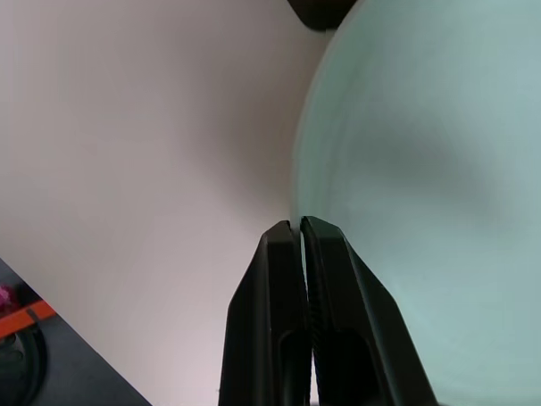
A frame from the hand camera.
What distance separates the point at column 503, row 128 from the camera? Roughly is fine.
116 mm, roughly.

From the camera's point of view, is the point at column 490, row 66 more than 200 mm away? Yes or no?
No.

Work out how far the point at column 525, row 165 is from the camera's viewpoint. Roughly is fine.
Maybe 119 mm.

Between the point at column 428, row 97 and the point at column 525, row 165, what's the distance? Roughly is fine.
Around 41 mm.

